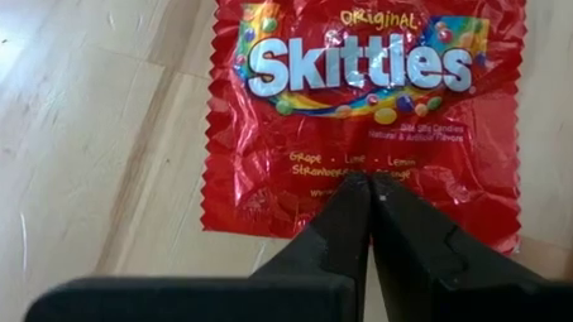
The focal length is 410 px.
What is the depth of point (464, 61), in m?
0.093
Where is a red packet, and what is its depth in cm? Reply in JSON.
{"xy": [367, 59], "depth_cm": 9.4}
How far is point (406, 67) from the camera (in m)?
0.093
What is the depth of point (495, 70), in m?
0.093
